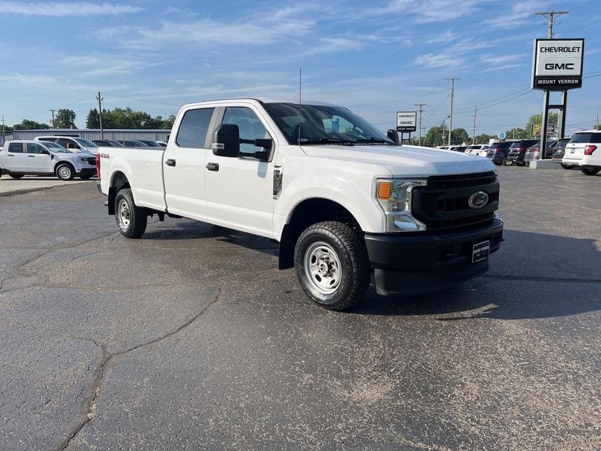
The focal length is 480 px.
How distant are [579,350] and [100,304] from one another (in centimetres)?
420

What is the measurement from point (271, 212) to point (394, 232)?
4.90 ft

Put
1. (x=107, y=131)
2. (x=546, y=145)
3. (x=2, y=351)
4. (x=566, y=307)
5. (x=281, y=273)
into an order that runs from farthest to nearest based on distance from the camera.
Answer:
(x=107, y=131) → (x=546, y=145) → (x=281, y=273) → (x=566, y=307) → (x=2, y=351)

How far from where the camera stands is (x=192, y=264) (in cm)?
611

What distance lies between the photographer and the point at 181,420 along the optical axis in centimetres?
274

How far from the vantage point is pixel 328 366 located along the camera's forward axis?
132 inches

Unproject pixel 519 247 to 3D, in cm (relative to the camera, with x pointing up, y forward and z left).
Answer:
(-32, 695, -319)

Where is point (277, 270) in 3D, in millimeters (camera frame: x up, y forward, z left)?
(-545, 5836, 286)

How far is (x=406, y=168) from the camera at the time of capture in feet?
12.8

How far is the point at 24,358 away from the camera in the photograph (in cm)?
351

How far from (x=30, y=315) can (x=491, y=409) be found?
3.93 metres

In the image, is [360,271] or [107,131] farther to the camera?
[107,131]

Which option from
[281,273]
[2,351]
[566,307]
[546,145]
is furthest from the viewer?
[546,145]

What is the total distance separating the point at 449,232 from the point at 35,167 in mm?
21258

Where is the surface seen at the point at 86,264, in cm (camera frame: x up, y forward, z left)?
(-51, 613, 276)

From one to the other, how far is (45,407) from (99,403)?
1.01ft

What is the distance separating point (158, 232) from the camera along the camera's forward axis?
327 inches

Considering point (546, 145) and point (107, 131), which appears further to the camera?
point (107, 131)

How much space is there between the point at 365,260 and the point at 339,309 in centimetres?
54

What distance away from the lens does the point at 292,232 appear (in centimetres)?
484

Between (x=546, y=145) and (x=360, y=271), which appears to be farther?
(x=546, y=145)

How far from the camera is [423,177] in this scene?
389 centimetres

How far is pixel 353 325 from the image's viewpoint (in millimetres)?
4059
